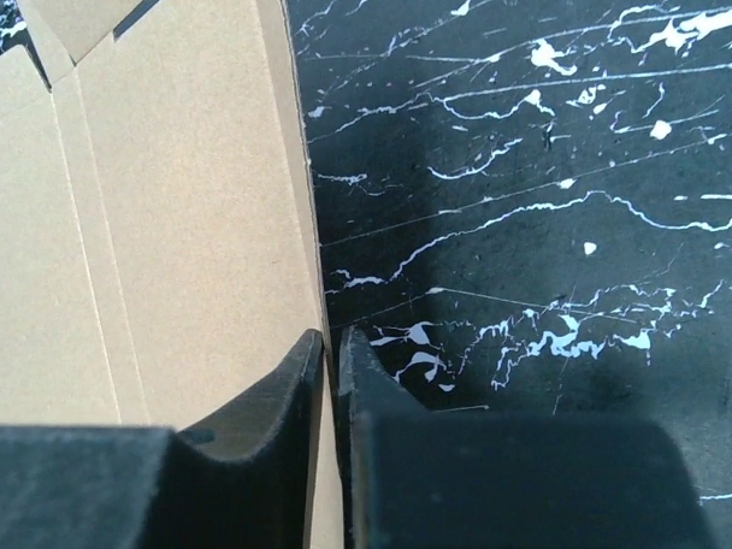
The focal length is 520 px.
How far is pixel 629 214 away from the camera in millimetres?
189

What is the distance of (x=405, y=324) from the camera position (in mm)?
222

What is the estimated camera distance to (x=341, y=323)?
23.6 cm

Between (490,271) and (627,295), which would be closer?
(627,295)

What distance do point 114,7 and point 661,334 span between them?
9.43 inches

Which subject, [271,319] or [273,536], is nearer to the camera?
[273,536]

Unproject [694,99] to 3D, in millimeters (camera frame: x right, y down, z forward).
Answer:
(116, -62, 186)

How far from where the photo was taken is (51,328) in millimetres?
285

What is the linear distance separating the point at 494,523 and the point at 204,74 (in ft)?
0.615

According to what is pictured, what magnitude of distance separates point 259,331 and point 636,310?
0.436 feet

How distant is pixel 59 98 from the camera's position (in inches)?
9.71

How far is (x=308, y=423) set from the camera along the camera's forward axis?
0.104 m

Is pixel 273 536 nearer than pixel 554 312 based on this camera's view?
Yes

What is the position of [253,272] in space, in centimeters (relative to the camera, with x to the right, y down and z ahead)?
(-4.0, -0.1, 18.7)

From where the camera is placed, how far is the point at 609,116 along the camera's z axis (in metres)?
0.198

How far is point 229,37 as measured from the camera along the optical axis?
0.563ft

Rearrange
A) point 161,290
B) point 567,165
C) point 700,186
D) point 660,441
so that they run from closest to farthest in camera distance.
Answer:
point 660,441, point 700,186, point 567,165, point 161,290

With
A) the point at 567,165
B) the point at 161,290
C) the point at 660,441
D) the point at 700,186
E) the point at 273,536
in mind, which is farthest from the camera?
the point at 161,290

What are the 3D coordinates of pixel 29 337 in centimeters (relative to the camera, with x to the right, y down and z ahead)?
(-19.1, 3.6, 29.1)

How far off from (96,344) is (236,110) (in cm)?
16.4

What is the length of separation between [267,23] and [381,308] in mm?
120

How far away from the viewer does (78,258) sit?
0.267m

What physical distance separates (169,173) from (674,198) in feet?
0.622
